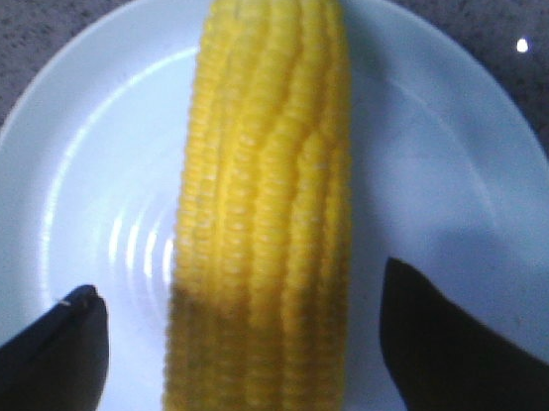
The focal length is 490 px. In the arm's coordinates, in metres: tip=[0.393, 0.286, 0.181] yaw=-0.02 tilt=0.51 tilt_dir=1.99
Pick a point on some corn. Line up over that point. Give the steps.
Corn: pixel (257, 328)
Spot straight below the gripper: (250, 317)
Gap right in the picture ≈ 0.001 m
Gap up in the picture ≈ -0.003 m
Picture right, in the arm's axes = (cos(yaw), sin(yaw)) = (cos(-0.02), sin(-0.02)) = (1.000, -0.020)
Picture up, in the arm's axes = (-sin(yaw), cos(yaw)) = (0.020, 1.000)
Move = gap right * picture right + gap up * picture up = 0.001 * (1.000, -0.020) + (-0.003) * (0.020, 1.000) = (0.001, -0.003) m
Target = tip + move = (0.393, 0.286) + (0.001, -0.003) = (0.394, 0.283) m
Distance to move = sqrt(0.001^2 + (-0.003)^2) = 0.003 m
Lined up already (within 0.02 m)? 0.003 < 0.02, so yes
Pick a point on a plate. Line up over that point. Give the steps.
Plate: pixel (455, 199)
Spot straight below the gripper: (250, 317)
Gap right in the picture ≈ 0.053 m
Gap up in the picture ≈ 0.029 m
Picture right, in the arm's axes = (cos(yaw), sin(yaw)) = (cos(-0.02), sin(-0.02)) = (1.000, -0.020)
Picture up, in the arm's axes = (-sin(yaw), cos(yaw)) = (0.020, 1.000)
Move = gap right * picture right + gap up * picture up = 0.053 * (1.000, -0.020) + 0.029 * (0.020, 1.000) = (0.054, 0.028) m
Target = tip + move = (0.393, 0.286) + (0.054, 0.028) = (0.447, 0.314) m
Distance to move = sqrt(0.054^2 + 0.028^2) = 0.061 m
Lined up already (within 0.02 m)? 0.061 >= 0.02, so no
